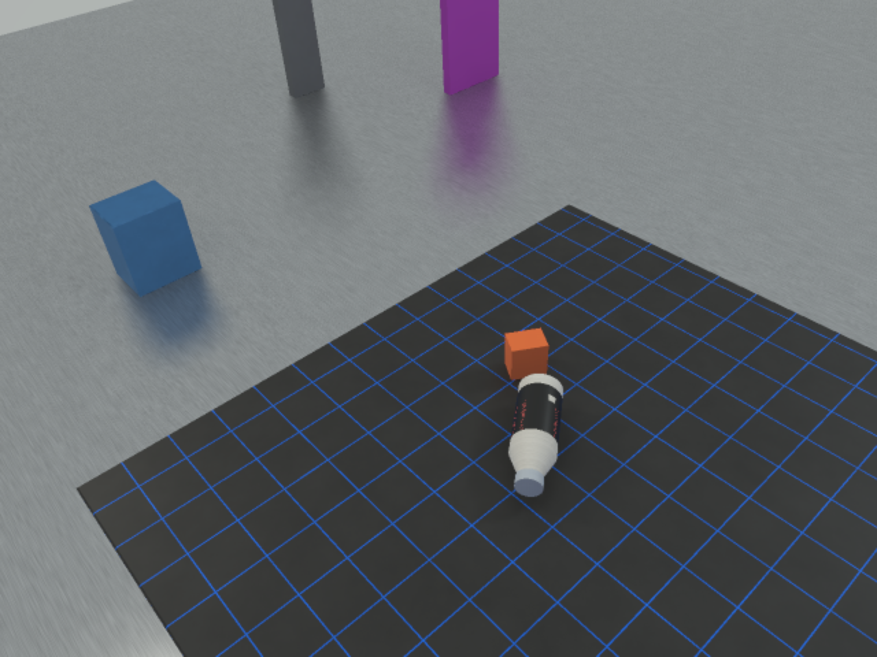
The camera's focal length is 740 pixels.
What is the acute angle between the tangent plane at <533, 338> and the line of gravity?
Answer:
around 90°
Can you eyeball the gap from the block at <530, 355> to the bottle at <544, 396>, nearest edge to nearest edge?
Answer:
around 38 millimeters
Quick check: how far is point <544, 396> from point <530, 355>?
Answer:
around 83 millimeters
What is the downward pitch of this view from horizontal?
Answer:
around 41°
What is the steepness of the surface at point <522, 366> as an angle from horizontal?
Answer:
around 90°
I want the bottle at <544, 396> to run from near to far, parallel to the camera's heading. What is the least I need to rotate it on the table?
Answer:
around 13°
